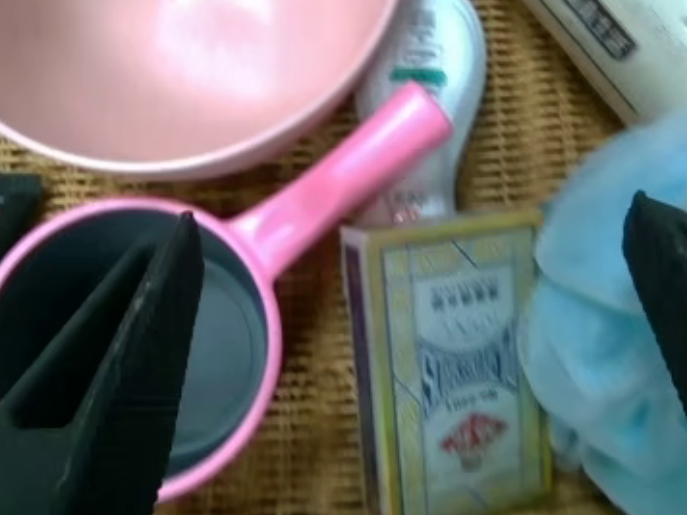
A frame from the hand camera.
- distance between the flat beige printed box located at column 462, row 375 and point column 109, row 101 (millimetres): 157
- sensor-to-point column 439, row 18 distance (millimetres): 215
- distance from point column 271, row 334 to point column 122, row 234 (millimetres): 61
- sensor-to-point column 410, row 230 distance (millimetres): 175
